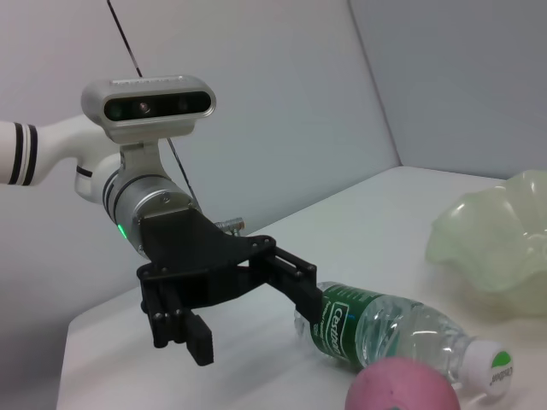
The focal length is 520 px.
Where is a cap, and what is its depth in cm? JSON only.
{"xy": [487, 366], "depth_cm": 31.0}
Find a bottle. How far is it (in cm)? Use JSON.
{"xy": [367, 326], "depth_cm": 37.3}
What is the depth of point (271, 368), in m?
0.463
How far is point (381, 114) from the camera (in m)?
0.890
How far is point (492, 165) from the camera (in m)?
0.691
